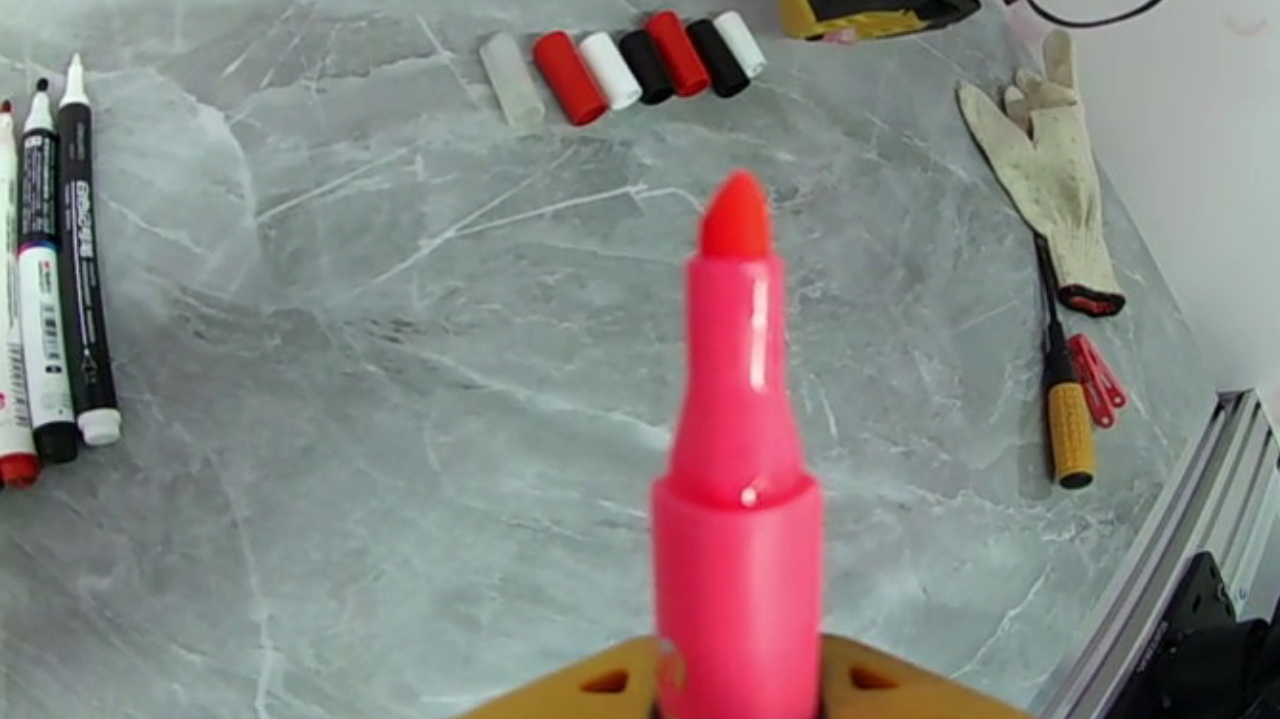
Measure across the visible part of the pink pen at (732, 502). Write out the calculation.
Actual size ≈ 1.4 cm
Edge pixels: (651, 502), (821, 502)
Size in the image = 821 − 651 = 170 px
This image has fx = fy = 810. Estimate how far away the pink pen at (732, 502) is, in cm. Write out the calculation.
Depth = focal length × actual size ÷ size in the image = 810 × 1.4 ÷ 170 = 6.7 cm
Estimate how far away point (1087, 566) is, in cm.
37.9
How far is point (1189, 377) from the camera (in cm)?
52.3
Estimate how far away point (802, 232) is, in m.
0.359
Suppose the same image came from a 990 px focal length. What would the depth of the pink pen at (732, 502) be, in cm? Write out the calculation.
Depth = focal length × actual size ÷ size in the image = 990 × 1.4 ÷ 170 = 8.2 cm
